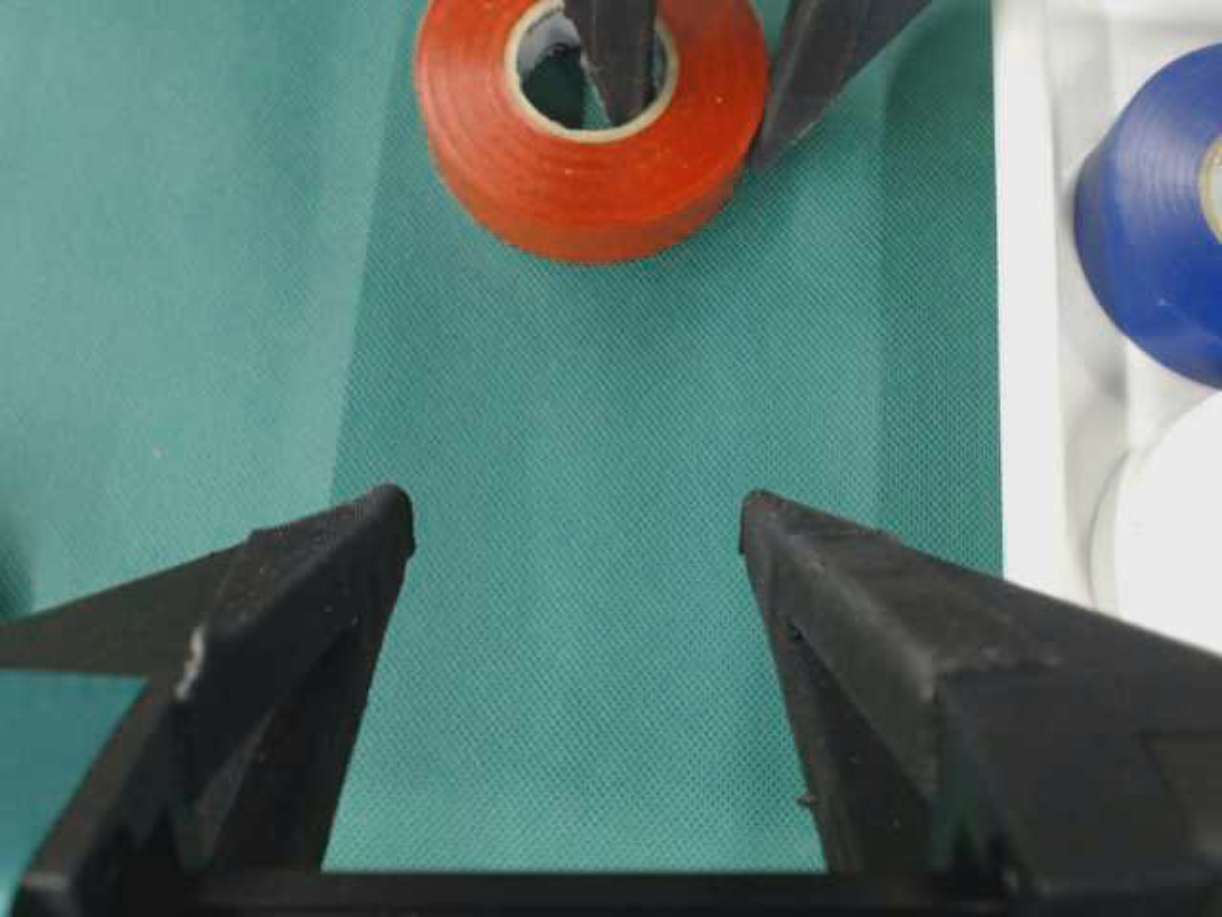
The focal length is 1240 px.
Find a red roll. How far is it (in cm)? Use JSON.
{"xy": [625, 191], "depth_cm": 24.5}
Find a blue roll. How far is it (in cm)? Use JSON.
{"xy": [1148, 218], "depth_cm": 25.5}
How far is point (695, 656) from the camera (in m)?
0.25
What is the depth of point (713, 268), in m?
0.27
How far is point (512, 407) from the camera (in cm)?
26.2
